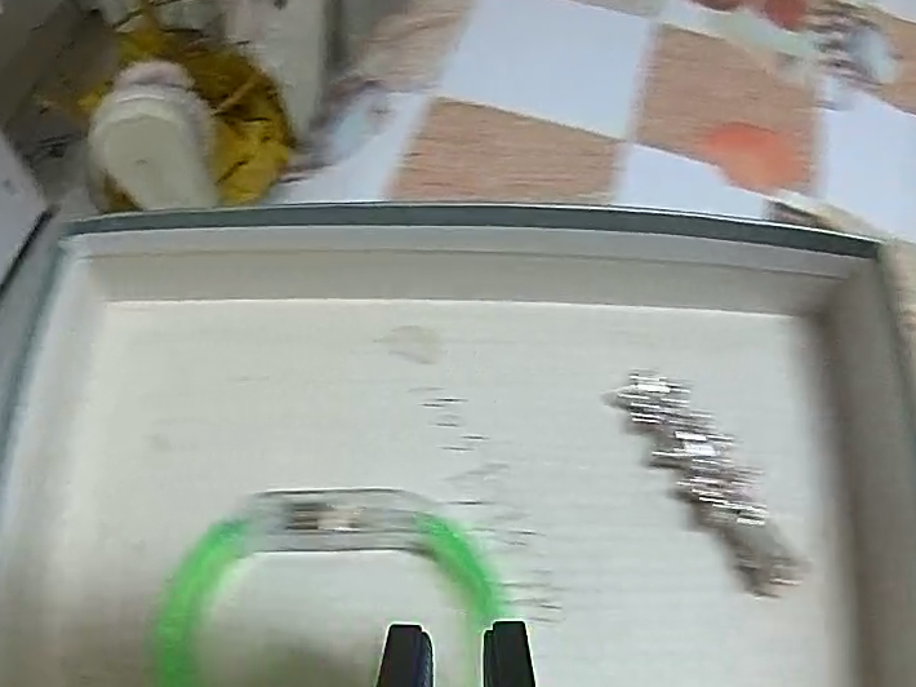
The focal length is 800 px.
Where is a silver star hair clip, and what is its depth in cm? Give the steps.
Location: (697, 465)
Endpoints: (629, 374), (793, 582)
Size in the image = √((793 - 629)² + (582 - 374)²) = 265 px
Actual size ≈ 6.6 cm
Distance = focal length · actual size / size in the image = 800 · 6.6 / 265 = 19.9 cm
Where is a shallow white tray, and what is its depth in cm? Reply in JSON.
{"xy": [903, 388], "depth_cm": 16.5}
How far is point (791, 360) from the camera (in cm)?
20.2
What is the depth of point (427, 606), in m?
0.176
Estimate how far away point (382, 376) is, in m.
0.199
